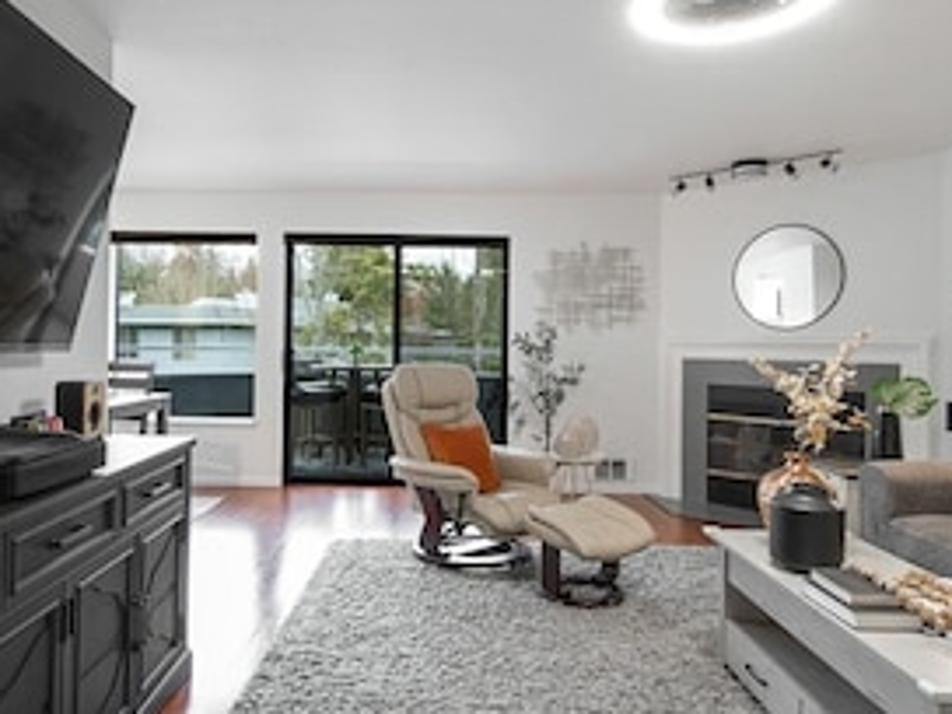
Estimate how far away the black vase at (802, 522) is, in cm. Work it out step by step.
Edge pixels: (806, 482), (806, 574)
Real span ~ 28.0 cm
Span in pixels = 574 - 482 = 92 px
Focal length ~ 800 px
Depth = focal length * real span / span in pixels = 800 * 28.0 / 92 = 243.5 cm
